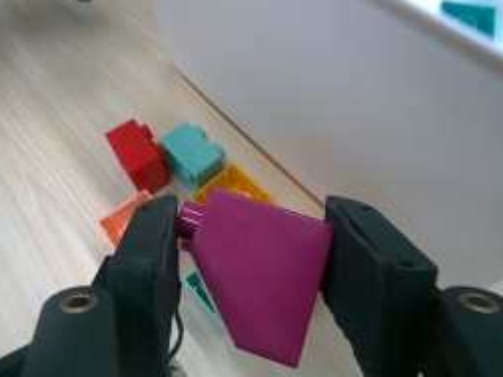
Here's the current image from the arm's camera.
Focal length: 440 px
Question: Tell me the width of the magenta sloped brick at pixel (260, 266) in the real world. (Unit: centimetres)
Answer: about 2.6 centimetres

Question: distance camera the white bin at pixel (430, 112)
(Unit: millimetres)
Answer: about 126 millimetres

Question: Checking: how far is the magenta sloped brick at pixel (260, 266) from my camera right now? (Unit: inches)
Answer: about 3.6 inches

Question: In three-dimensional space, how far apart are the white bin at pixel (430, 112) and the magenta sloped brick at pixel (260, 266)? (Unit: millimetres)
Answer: about 75 millimetres

